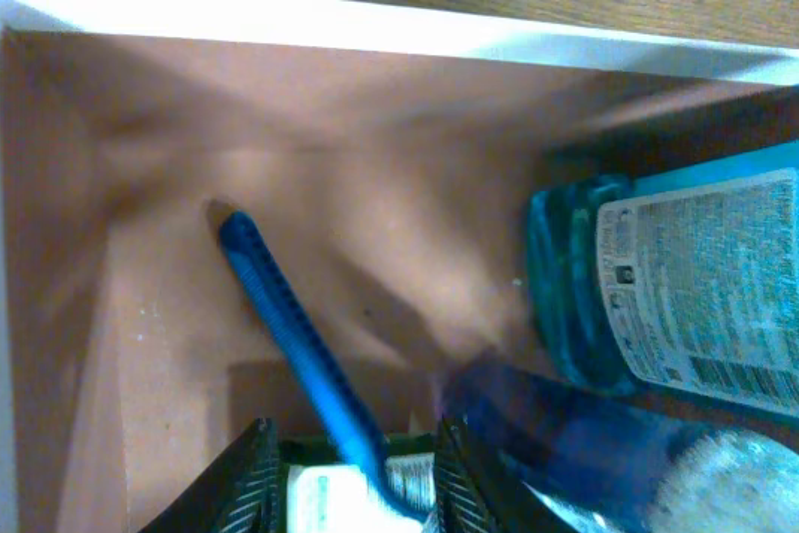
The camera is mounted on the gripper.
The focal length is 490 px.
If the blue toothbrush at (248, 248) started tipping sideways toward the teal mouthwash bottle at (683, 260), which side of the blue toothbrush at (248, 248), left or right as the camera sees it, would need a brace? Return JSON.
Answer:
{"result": "right"}
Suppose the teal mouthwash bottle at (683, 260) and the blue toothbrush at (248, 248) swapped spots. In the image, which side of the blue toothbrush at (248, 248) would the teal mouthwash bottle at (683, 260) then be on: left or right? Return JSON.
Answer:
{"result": "left"}
